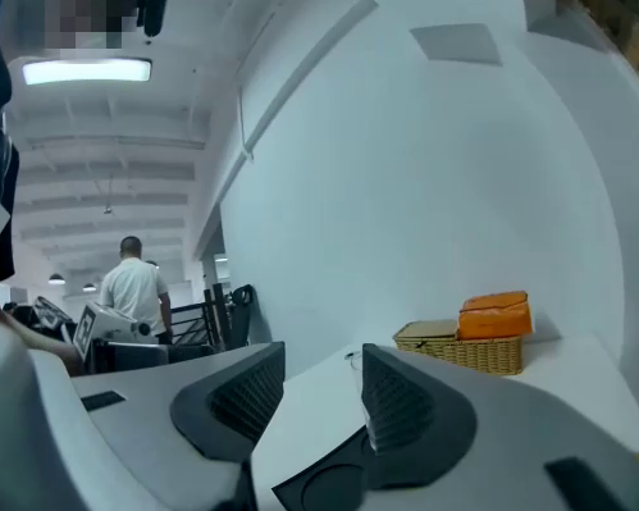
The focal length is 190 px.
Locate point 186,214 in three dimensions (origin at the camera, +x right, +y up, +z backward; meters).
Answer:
(-3.479, 1.029, -4.419)

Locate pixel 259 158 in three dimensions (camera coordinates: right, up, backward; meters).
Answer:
(-0.419, 0.667, -1.210)

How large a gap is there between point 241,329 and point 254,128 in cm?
142.3

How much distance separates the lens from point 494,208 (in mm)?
361

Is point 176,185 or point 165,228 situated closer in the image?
point 176,185

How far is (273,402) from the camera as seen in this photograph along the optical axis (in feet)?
0.31

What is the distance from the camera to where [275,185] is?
42.24 inches

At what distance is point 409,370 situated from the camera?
0.246 ft

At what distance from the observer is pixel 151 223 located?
4248 millimetres

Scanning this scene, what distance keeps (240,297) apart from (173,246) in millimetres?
5163

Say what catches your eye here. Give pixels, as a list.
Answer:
- tray (329, 489)

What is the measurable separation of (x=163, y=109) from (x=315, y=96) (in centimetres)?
246.5

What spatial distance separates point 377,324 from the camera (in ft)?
2.22

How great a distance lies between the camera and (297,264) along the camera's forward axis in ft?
3.28

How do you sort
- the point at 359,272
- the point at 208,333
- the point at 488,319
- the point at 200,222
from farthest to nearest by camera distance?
the point at 208,333 > the point at 200,222 > the point at 359,272 > the point at 488,319

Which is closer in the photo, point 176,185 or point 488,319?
point 488,319

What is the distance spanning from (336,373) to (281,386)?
62.5 cm

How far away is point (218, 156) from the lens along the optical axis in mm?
1802
